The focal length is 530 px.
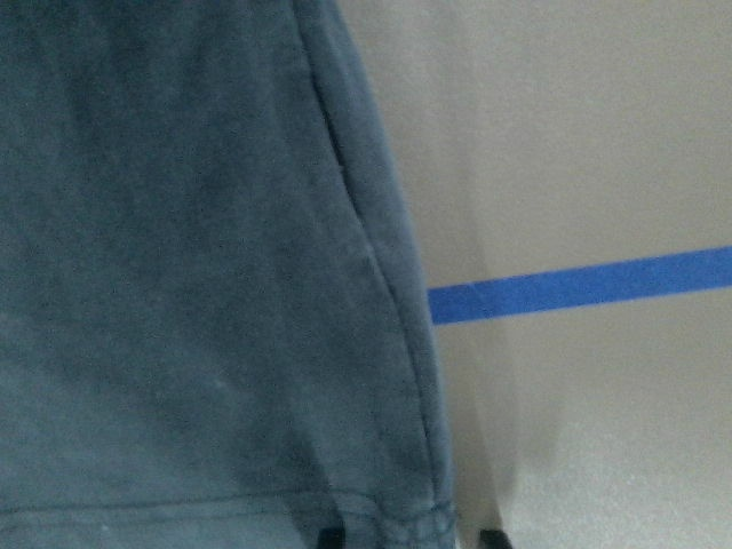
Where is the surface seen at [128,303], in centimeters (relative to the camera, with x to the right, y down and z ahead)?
(-6.4, 0.8, 14.1)

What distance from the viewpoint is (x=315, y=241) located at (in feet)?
0.427

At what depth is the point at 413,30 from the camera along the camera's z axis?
0.387ft

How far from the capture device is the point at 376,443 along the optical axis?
143 millimetres

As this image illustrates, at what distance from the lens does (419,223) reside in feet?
0.426

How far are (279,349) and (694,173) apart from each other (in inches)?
4.28

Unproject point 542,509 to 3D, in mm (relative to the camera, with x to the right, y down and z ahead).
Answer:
(49, 66, 148)

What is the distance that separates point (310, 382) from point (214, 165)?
2.40 inches

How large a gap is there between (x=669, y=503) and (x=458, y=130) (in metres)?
0.116

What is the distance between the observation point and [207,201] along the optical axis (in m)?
0.132

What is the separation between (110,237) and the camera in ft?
0.451

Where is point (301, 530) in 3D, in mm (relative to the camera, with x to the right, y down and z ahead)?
(-19, 74, 152)

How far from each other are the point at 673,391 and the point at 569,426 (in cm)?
2.7

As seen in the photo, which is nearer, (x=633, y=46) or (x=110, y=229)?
(x=633, y=46)

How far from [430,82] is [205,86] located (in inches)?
2.07

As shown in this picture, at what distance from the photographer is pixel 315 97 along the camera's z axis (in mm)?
121

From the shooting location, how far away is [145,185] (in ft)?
0.435

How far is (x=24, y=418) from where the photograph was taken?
152mm

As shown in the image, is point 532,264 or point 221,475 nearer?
point 532,264

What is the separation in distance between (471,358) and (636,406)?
0.145 feet

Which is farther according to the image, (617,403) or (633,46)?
(617,403)
